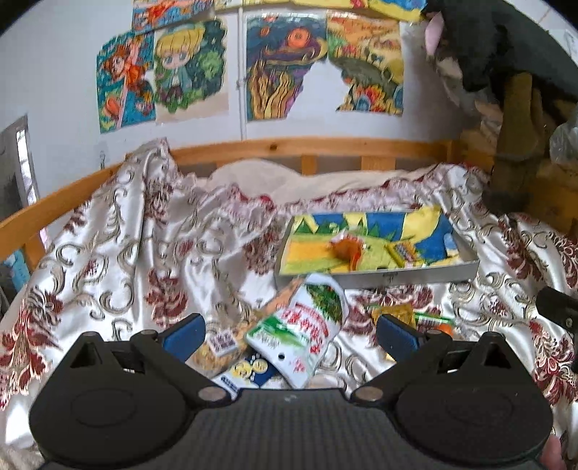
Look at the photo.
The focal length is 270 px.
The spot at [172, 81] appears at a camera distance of 0.683 m.
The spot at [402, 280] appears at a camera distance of 0.397 m.
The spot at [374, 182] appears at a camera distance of 0.729 m.
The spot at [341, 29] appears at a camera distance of 0.632 m.
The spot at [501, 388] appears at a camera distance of 0.048 m.
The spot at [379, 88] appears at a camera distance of 0.732 m.
